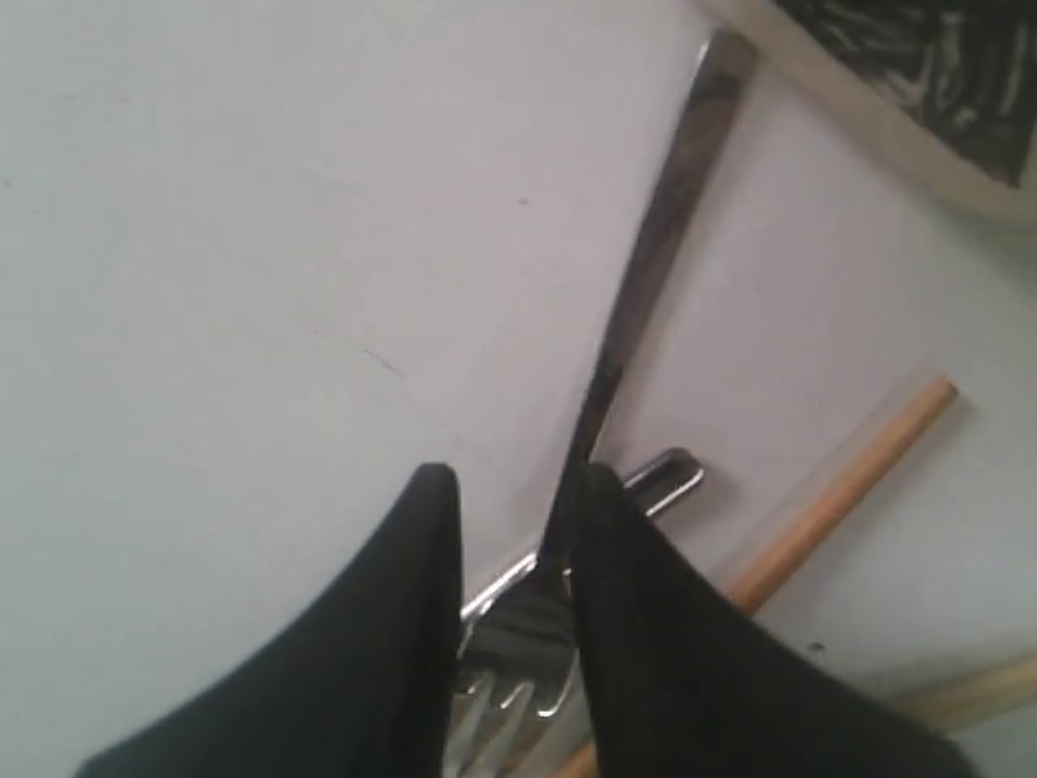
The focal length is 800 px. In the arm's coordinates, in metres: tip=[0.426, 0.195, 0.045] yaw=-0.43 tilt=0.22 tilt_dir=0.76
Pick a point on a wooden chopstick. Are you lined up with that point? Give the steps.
Wooden chopstick: at (783, 558)
Spot straight below the gripper: (492, 483)
Offset right in the image ≈ 0.061 m
Offset up in the image ≈ -0.017 m
Image right, in the arm's axes = (cos(yaw), sin(yaw)) = (cos(-0.43), sin(-0.43)) = (0.909, -0.417)
Image up, in the arm's axes = (-sin(yaw), cos(yaw)) = (0.417, 0.909)
Move = offset right · image right + offset up · image up = 0.061 · (0.909, -0.417) + (-0.017) · (0.417, 0.909) = (0.048, -0.041) m
New position = tip + move = (0.426, 0.195) + (0.048, -0.041) = (0.474, 0.154) m
Length of the move = √(0.048² + (-0.041)²) = 0.063 m
Lined up (within 0.02 m)? 0.063 ≥ 0.02, so no
